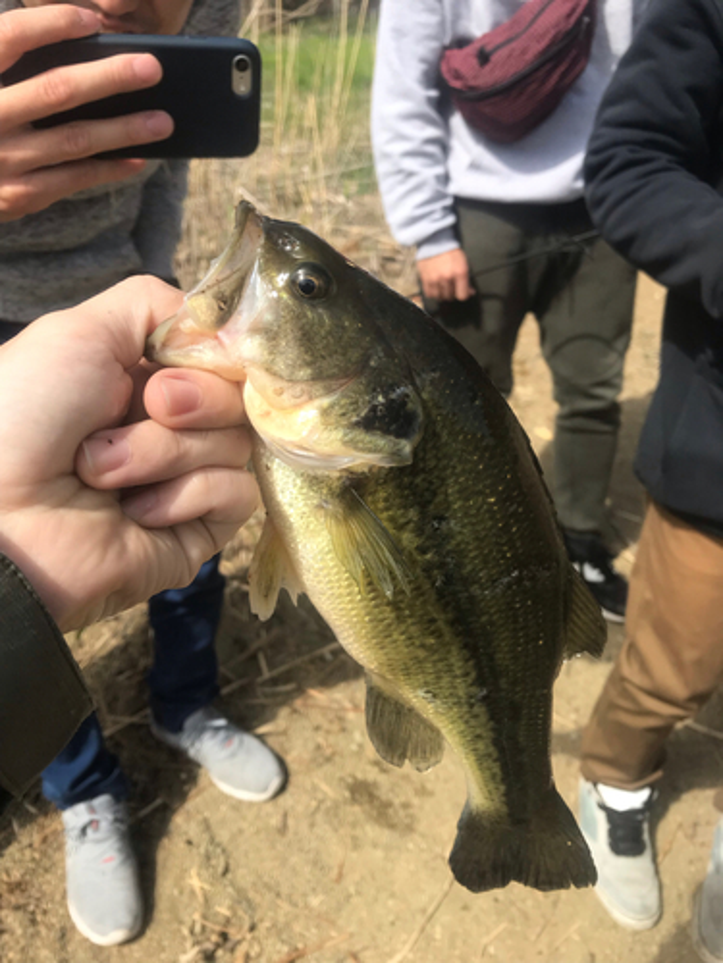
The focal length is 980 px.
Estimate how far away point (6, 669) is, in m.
0.925
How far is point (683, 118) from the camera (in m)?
1.354
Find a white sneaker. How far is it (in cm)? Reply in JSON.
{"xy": [621, 852], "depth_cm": 161.7}
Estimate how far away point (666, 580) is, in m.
1.462
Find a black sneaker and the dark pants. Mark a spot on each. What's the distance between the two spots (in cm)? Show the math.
Black sneaker: at (598, 572), depth ~ 207.4 cm
Dark pants: at (565, 332), depth ~ 191.9 cm
Difference in the image plane ~ 49.7 cm
Depth difference = 207.4 - 191.9 = 15.5 cm
Straight-line distance = sqrt(difference in the image plane**2 + depth difference**2) = sqrt(49.7**2 + 15.5**2) = 52.1 cm
